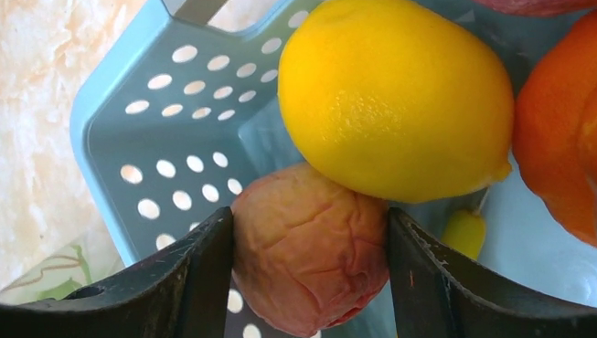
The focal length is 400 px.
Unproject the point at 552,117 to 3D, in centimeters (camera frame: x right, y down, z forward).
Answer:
(6.6, -1.3, 9.7)

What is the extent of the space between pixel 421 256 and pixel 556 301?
0.034 metres

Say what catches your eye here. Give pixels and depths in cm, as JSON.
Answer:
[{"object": "light-blue perforated basket", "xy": [165, 148], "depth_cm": 17.1}, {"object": "wrinkled reddish plastic fruit", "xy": [306, 268], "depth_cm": 12.1}]

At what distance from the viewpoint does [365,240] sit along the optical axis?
0.414 ft

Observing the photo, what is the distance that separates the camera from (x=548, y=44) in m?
0.135

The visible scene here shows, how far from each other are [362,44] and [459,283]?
0.068 meters

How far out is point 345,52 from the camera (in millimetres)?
111

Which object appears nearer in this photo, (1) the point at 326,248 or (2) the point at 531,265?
(1) the point at 326,248

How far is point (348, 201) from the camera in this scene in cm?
12.9

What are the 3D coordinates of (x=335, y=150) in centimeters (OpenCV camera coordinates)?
(1.1, -0.5, 11.6)

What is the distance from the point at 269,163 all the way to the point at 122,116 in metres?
0.076

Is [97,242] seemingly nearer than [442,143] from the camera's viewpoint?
No

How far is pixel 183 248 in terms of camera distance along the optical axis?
102 mm

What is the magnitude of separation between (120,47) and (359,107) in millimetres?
78

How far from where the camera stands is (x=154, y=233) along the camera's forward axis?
150mm

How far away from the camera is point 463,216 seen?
0.530ft

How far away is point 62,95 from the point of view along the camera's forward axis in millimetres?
285
